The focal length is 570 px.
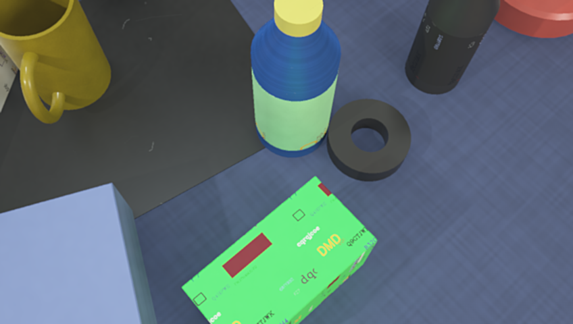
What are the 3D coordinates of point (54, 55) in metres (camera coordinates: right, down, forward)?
(-0.177, -0.081, 0.432)

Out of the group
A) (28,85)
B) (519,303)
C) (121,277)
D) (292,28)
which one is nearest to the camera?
(292,28)

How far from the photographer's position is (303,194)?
399 mm

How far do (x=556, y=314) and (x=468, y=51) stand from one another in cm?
21.8

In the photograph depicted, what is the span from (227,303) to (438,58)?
26.1 centimetres

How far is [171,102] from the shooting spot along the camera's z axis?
1.667ft

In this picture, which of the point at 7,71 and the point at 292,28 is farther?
the point at 7,71

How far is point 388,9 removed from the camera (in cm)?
55.5

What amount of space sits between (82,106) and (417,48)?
0.297 m

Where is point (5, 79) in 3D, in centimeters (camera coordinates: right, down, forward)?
(-24.8, -7.3, 50.0)

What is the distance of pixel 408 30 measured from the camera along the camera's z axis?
0.545 metres

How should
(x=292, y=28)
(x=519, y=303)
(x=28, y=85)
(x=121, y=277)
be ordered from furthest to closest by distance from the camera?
(x=519, y=303), (x=28, y=85), (x=121, y=277), (x=292, y=28)

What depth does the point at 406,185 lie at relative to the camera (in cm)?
48.1

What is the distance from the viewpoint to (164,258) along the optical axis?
1.486 ft

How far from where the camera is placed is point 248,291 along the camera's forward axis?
37.1 cm

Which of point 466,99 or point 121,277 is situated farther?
point 466,99

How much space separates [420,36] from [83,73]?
0.922ft

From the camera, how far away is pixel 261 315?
36.5 centimetres

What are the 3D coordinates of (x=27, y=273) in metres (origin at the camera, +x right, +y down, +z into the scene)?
(-0.174, 0.075, 0.381)

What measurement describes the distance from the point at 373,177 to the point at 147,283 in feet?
0.657

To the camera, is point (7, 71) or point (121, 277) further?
point (7, 71)

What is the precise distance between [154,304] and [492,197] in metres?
0.290

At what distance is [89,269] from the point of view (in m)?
0.383
